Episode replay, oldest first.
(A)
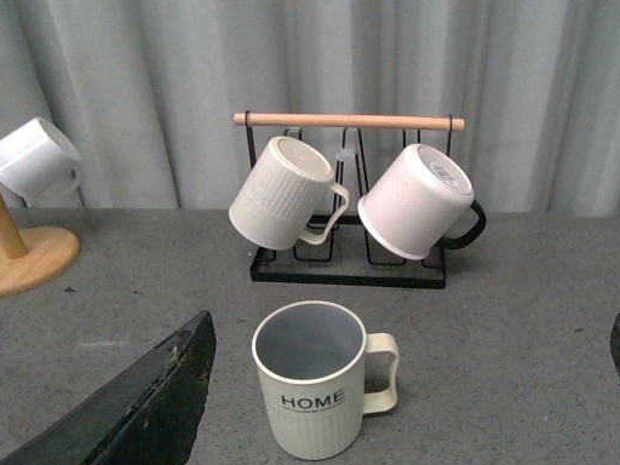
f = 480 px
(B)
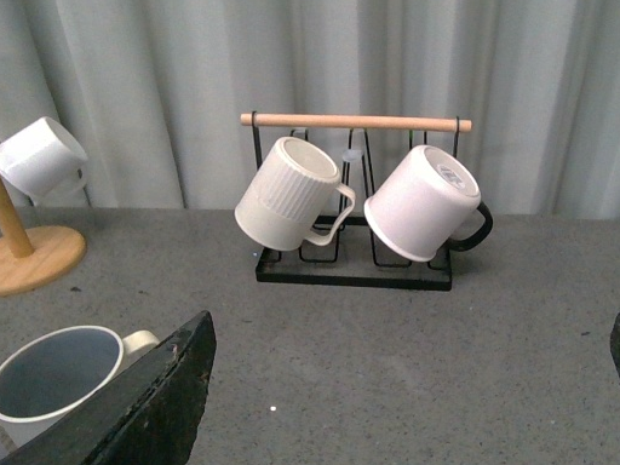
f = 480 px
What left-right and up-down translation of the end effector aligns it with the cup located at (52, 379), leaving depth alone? 24.0 cm left, 21.4 cm down
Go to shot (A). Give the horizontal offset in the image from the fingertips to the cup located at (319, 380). 3.8 cm left
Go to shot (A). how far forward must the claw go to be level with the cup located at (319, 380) about 14.7 cm
